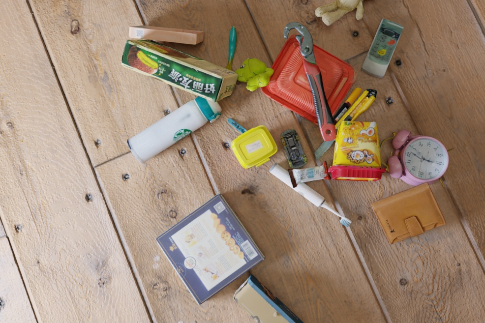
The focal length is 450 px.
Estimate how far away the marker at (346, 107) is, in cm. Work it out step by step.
Opposite edges: (360, 88), (334, 121)
Physical span parallel to the image plane ≈ 9.9 cm
Span in pixels = √((360 − 334)² + (121 − 88)²) = 42 px
Depth = focal length × physical span ÷ span in pixels = 450 × 9.9 ÷ 42 = 106.1 cm
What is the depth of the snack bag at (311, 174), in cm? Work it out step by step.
Opposite edges: (290, 179), (327, 170)
Physical span parallel to the image plane ≈ 8.8 cm
Span in pixels = √((327 − 290)² + (179 − 170)²) = 38 px
Depth = focal length × physical span ÷ span in pixels = 450 × 8.8 ÷ 38 = 104.2 cm
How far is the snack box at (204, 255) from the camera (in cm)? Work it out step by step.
Opposite edges: (176, 272), (242, 224)
Physical span parallel to the image plane ≈ 18.6 cm
Span in pixels = √((242 − 176)² + (272 − 224)²) = 82 px
Depth = focal length × physical span ÷ span in pixels = 450 × 18.6 ÷ 82 = 102.1 cm
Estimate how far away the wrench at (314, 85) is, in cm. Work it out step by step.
Opposite edges: (290, 22), (335, 138)
Physical span parallel to the image plane ≈ 27.3 cm
Span in pixels = √((335 − 290)² + (138 − 22)²) = 124 px
Depth = focal length × physical span ÷ span in pixels = 450 × 27.3 ÷ 124 = 99.1 cm
